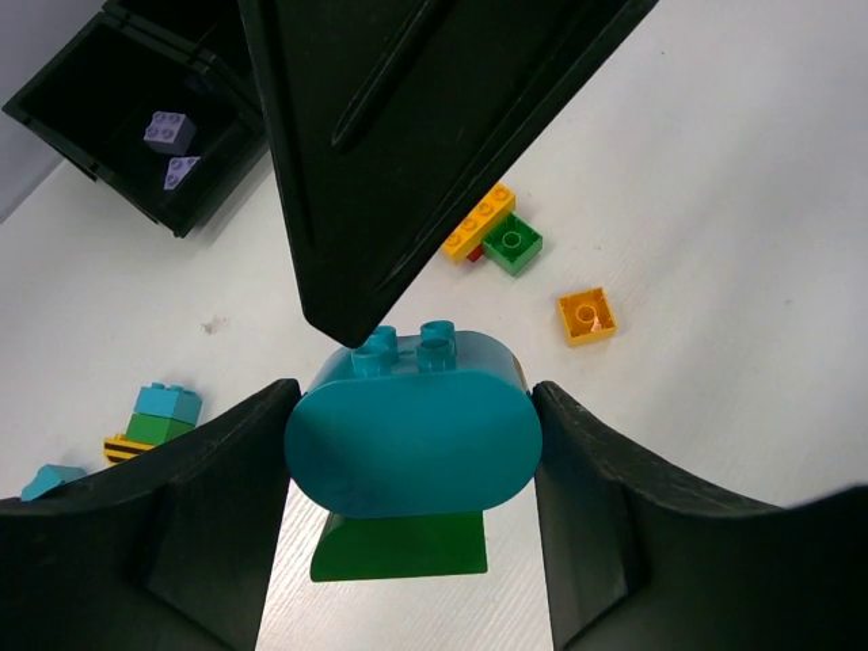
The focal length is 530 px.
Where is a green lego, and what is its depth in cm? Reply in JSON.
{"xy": [421, 545], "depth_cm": 13.3}
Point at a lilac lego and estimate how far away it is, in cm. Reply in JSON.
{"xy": [170, 132], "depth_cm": 46.3}
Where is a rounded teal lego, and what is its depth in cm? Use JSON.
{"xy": [431, 434], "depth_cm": 12.3}
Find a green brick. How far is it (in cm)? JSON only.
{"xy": [513, 243], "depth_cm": 38.9}
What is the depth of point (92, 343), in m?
0.435
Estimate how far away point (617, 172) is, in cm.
40.6
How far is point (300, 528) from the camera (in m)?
0.359
